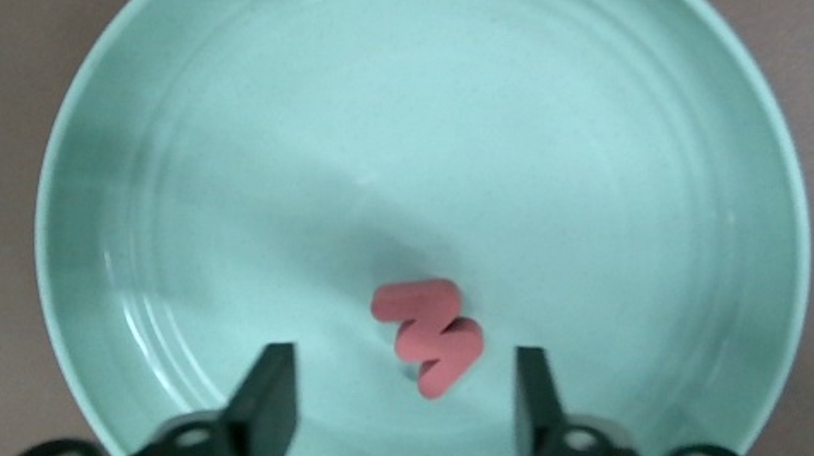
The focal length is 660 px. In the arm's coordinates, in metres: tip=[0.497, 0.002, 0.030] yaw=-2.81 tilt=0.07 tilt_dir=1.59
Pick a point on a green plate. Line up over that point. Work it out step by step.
Green plate: at (414, 21)
Going straight down, the gripper lands at: (415, 332)
Gap right in the image ≈ 0.002 m
Gap up in the image ≈ 0.088 m
Image right, in the arm's axes = (cos(yaw), sin(yaw)) = (cos(-2.81), sin(-2.81)) = (-0.946, -0.326)
Image up, in the arm's axes = (-sin(yaw), cos(yaw)) = (0.326, -0.946)
Move = gap right × image right + gap up × image up = 0.002 × (-0.946, -0.326) + 0.088 × (0.326, -0.946) = (0.027, -0.084) m
Target = tip + move = (0.497, 0.002) + (0.027, -0.084) = (0.524, -0.082) m
Length of the move = √(0.027² + (-0.084)²) = 0.088 m
Lined up to begin with (within 0.02 m)? 0.088 ≥ 0.02, so no
